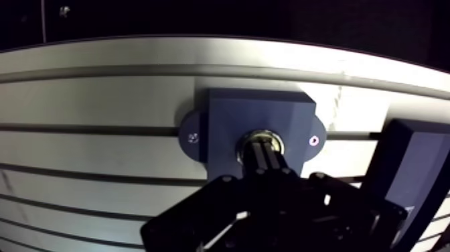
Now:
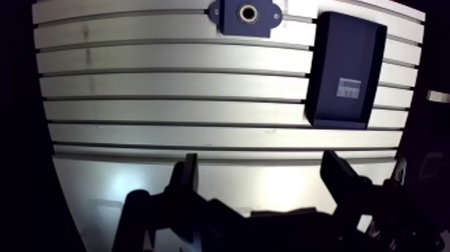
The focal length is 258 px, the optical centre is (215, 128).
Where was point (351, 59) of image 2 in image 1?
[411, 182]
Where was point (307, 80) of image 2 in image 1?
hidden
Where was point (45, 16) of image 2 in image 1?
out of view
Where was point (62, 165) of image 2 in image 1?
out of view
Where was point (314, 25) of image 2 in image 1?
[374, 143]
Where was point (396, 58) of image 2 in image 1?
out of view
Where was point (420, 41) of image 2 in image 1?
out of view
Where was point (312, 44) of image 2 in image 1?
[363, 173]
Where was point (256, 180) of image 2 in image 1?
out of view
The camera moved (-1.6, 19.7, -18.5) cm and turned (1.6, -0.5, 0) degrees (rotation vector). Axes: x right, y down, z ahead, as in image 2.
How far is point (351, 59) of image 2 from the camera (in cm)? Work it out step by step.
Same point in image 1: (411, 182)
Lens distortion: too large to triangulate
Depth: about 41.3 cm
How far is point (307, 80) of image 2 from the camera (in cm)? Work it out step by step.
Same point in image 1: hidden, so can't triangulate
Depth: about 43.7 cm
